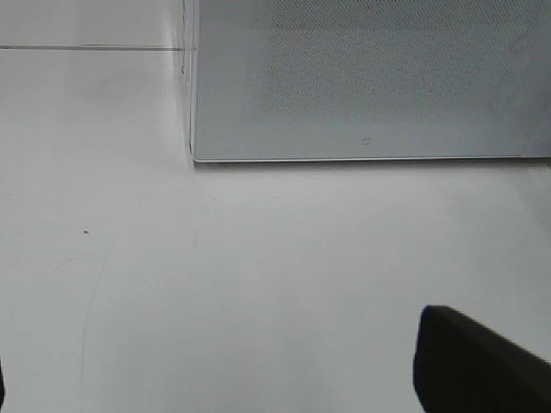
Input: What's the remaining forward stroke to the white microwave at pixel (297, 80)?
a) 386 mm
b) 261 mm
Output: a)
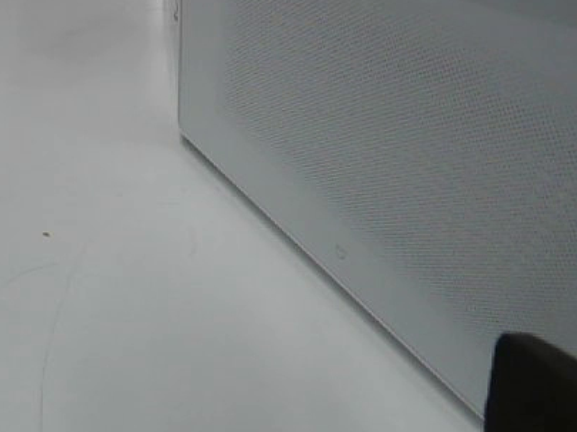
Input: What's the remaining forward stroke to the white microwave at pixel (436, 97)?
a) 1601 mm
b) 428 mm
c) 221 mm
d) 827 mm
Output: c)
